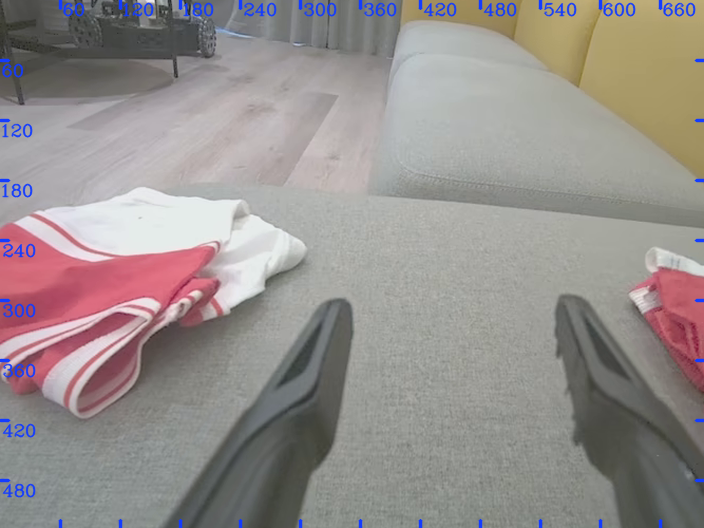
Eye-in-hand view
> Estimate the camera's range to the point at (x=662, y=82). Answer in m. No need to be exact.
Along the camera's viewing axis, the point at (x=662, y=82) is 1.0 m out.
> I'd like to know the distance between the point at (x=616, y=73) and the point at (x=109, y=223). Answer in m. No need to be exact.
A string stretched from the point at (x=616, y=73) to the point at (x=109, y=223) would measure 1.3 m.
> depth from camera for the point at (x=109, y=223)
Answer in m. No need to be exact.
Seen from the camera, the point at (x=109, y=223) lies at a depth of 0.4 m.
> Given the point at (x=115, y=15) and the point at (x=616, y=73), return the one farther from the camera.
Between the point at (x=115, y=15) and the point at (x=616, y=73), the one lying at greater depth is the point at (x=115, y=15).
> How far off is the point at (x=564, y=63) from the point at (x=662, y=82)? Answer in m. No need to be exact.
Measured in 3D, the distance from the point at (x=662, y=82) to the point at (x=564, y=63) is 0.7 m.
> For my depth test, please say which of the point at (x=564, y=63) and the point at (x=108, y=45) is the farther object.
Comparing the point at (x=108, y=45) and the point at (x=564, y=63), the more distant object is the point at (x=108, y=45).
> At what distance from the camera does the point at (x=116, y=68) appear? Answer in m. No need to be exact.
The scene depth at the point at (x=116, y=68) is 2.3 m.
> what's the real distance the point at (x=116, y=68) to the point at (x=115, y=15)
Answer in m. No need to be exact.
The segment joining the point at (x=116, y=68) and the point at (x=115, y=15) has a length of 0.4 m.
